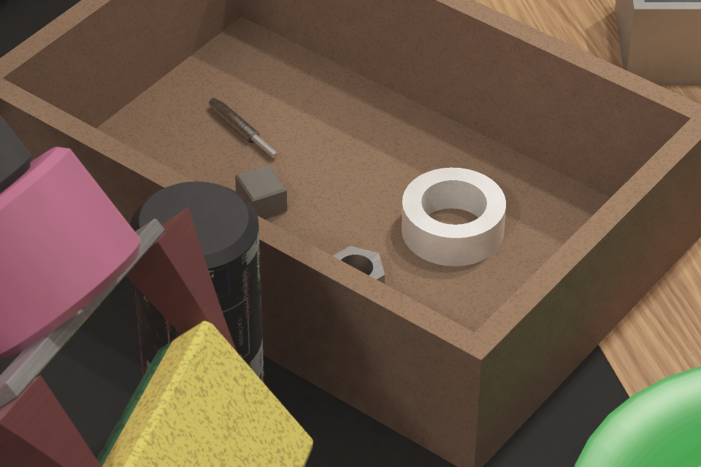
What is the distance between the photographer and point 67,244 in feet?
2.370

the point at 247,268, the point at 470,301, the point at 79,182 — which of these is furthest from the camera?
the point at 470,301

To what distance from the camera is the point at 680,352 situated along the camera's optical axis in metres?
1.039

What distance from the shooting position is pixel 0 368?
1.031 metres

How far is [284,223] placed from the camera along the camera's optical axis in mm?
1098

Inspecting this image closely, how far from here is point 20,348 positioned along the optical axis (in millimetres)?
731

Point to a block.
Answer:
(263, 191)

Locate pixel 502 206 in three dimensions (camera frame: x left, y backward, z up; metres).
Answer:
(-0.074, -1.079, 0.013)

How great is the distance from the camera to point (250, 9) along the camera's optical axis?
120.9 centimetres

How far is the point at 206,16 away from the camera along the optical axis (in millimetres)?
1188

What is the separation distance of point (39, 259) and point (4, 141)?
1.71 inches

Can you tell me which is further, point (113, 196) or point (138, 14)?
point (138, 14)

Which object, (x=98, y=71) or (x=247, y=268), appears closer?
(x=247, y=268)

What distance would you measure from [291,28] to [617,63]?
17.6 cm

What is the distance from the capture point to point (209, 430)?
2.490 feet

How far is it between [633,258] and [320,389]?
0.517ft

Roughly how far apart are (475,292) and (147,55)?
22.6 cm

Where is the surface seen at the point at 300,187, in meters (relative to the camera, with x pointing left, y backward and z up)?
(0.025, -1.117, 0.023)
